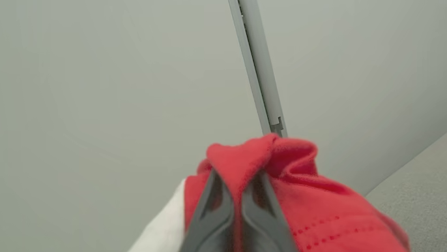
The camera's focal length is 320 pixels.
Operator: Of the point at 392,124 and the jersey seen at 343,242, which has the smaller depth?
Robot: Closer: the jersey seen at 343,242
Operator: Of the point at 162,161 and the point at 370,176, which has the smaller depth?
Robot: Closer: the point at 162,161
Operator: Of the point at 40,113 and the point at 332,132, which has the smaller depth?
Robot: Closer: the point at 40,113
Operator: How long would a straight line from the jersey seen at 343,242 to the point at 162,161 be?
Robot: I'd say 59.2 centimeters.
